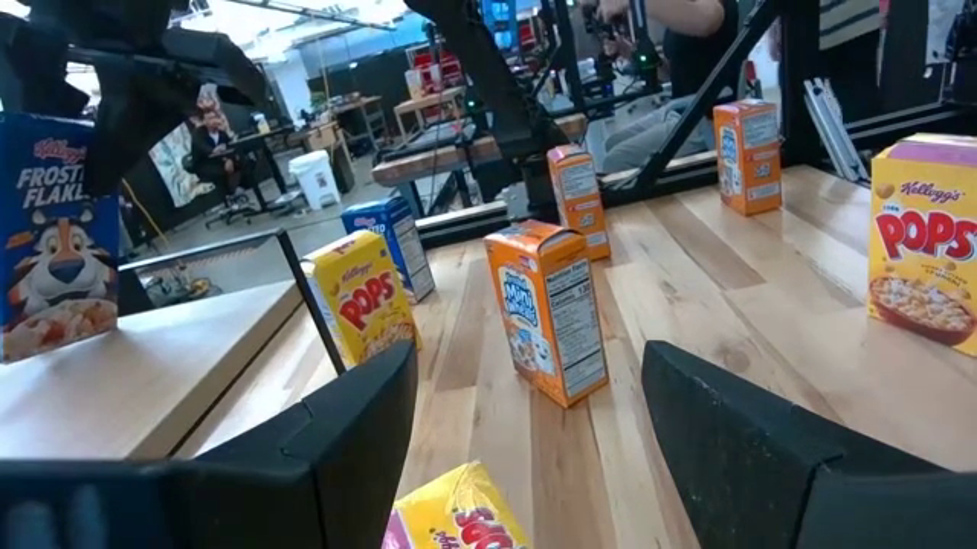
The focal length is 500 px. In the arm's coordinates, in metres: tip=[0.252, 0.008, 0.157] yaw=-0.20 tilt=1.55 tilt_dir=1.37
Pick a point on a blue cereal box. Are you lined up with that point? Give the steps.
Blue cereal box: at (58, 223)
Spot straight below the gripper: below the picture
Gap right in the picture ≈ -0.230 m
Gap up in the picture ≈ 0.153 m
Picture right, in the arm's axes = (cos(yaw), sin(yaw)) = (cos(-0.20), sin(-0.20)) = (0.980, -0.199)
Picture up, in the arm's axes = (-sin(yaw), cos(yaw)) = (0.199, 0.980)
Move = gap right · picture right + gap up · picture up = -0.230 · (0.980, -0.199) + 0.153 · (0.199, 0.980) = (-0.195, 0.196) m
Goal = tip + move = (0.252, 0.008) + (-0.195, 0.196) = (0.057, 0.204) m
Distance to move = √((-0.195)² + 0.196²) = 0.276 m
Lined up (within 0.02 m)? 0.276 ≥ 0.02, so no
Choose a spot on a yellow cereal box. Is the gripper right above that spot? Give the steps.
Yellow cereal box: at (924, 170)
Spot straight below the gripper: below the picture
Gap right in the picture ≈ 0.244 m
Gap up in the picture ≈ 0.204 m
Picture right, in the arm's axes = (cos(yaw), sin(yaw)) = (cos(-0.20), sin(-0.20)) = (0.980, -0.199)
Picture up, in the arm's axes = (-sin(yaw), cos(yaw)) = (0.199, 0.980)
Move = gap right · picture right + gap up · picture up = 0.244 · (0.980, -0.199) + 0.204 · (0.199, 0.980) = (0.280, 0.151) m
Goal = tip + move = (0.252, 0.008) + (0.280, 0.151) = (0.532, 0.159) m
Distance to move = √(0.280² + 0.151²) = 0.318 m
Lined up (within 0.02 m)? 0.318 ≥ 0.02, so no
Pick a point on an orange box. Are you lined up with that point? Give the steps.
Orange box: at (538, 250)
Spot straight below the gripper: below the picture
Gap right in the picture ≈ 0.008 m
Gap up in the picture ≈ 0.205 m
Picture right, in the arm's axes = (cos(yaw), sin(yaw)) = (cos(-0.20), sin(-0.20)) = (0.980, -0.199)
Picture up, in the arm's axes = (-sin(yaw), cos(yaw)) = (0.199, 0.980)
Move = gap right · picture right + gap up · picture up = 0.008 · (0.980, -0.199) + 0.205 · (0.199, 0.980) = (0.049, 0.199) m
Goal = tip + move = (0.252, 0.008) + (0.049, 0.199) = (0.301, 0.207) m
Distance to move = √(0.049² + 0.199²) = 0.205 m
Lined up (within 0.02 m)? 0.205 ≥ 0.02, so no
